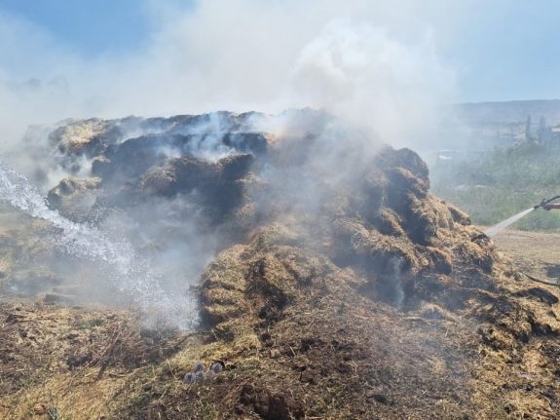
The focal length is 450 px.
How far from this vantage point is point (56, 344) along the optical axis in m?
5.59

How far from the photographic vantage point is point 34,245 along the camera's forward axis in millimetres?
9156

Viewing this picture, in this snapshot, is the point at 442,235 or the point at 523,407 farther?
the point at 442,235

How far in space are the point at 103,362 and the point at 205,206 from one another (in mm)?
4220

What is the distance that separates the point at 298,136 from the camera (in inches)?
374

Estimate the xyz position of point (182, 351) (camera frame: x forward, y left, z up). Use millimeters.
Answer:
(5176, 1123, -1627)

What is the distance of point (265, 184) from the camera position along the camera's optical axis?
8536 millimetres

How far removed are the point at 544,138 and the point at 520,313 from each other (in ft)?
145

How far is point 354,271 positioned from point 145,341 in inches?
120

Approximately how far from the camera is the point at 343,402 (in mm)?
3985

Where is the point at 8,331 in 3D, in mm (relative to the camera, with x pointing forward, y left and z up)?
(5748, 3496, -1566)

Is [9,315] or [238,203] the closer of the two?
[9,315]

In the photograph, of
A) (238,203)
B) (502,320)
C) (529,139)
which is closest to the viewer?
(502,320)

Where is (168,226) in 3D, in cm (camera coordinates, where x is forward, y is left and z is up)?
(877, 217, -32)

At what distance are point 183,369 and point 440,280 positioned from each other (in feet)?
12.6

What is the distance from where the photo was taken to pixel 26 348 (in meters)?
5.44

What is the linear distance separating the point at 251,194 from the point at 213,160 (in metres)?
1.93

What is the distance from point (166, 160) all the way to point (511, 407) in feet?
27.9

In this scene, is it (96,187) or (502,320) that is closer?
(502,320)

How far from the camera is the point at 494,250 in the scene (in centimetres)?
816

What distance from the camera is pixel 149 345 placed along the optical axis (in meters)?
5.44

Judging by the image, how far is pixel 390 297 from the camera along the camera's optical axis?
6.28m

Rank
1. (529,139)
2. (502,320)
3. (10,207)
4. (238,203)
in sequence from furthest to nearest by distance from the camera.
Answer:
(529,139), (10,207), (238,203), (502,320)
